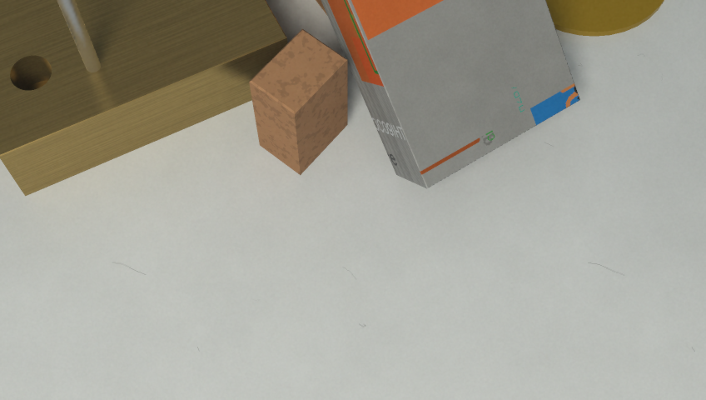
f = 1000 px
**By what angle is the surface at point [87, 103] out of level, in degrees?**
0

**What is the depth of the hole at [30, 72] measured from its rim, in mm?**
22

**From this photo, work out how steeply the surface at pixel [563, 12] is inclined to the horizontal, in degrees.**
0

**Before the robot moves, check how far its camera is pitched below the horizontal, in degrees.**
64

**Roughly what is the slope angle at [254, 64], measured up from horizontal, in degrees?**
90

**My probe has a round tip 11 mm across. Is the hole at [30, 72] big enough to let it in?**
Yes

